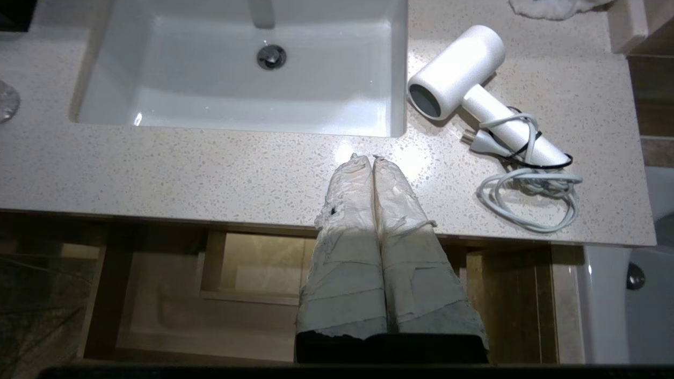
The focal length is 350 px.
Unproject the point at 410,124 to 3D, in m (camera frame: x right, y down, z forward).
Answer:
(0.101, -0.090, 0.477)

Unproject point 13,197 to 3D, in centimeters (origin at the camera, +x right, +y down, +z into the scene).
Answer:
(-44.6, 1.2, 47.7)

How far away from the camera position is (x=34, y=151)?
49.5 cm

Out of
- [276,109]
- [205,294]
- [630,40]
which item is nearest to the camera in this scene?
[630,40]

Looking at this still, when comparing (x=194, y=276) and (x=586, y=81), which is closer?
(x=586, y=81)

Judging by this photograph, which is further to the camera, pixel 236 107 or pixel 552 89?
pixel 236 107

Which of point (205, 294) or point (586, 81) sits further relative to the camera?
point (205, 294)

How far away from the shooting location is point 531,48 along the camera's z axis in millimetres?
502

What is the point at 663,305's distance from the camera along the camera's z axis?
63.9 centimetres

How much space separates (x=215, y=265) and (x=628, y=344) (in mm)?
943

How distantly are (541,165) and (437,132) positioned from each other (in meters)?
0.135

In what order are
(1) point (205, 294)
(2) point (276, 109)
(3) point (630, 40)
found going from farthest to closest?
(1) point (205, 294)
(2) point (276, 109)
(3) point (630, 40)

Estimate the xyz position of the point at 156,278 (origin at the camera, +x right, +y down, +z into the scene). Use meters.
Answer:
(-0.520, 0.257, 0.996)

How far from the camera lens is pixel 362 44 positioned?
0.644 metres

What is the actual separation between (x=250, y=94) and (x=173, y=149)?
0.210m

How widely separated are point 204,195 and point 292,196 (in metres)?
0.120

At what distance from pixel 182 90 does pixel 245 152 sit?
10.74 inches

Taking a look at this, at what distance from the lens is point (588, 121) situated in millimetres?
477

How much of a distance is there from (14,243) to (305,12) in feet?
2.516

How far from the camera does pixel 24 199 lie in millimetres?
476

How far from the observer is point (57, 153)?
493mm

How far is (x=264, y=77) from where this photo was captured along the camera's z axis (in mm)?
658

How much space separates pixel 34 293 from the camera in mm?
804
